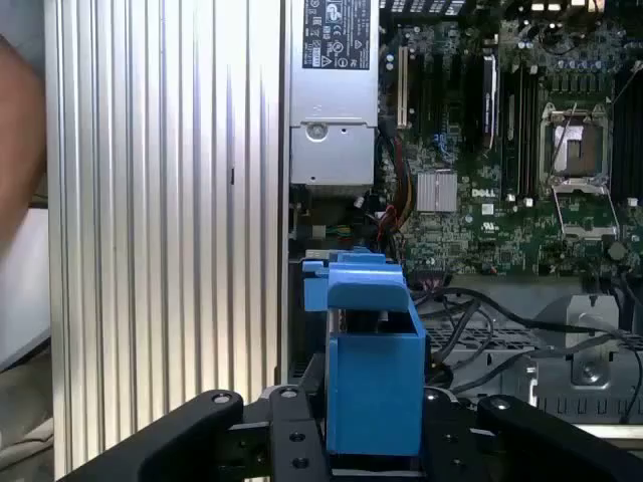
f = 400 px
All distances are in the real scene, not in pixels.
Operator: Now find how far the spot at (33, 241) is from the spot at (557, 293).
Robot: 67.5 centimeters
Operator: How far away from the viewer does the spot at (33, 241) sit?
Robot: 53.7 centimeters
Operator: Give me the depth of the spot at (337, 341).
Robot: 10.1 centimeters
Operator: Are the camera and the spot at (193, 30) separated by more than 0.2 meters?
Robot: yes
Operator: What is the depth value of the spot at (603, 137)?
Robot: 44.0 centimeters
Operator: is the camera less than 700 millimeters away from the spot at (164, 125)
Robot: yes
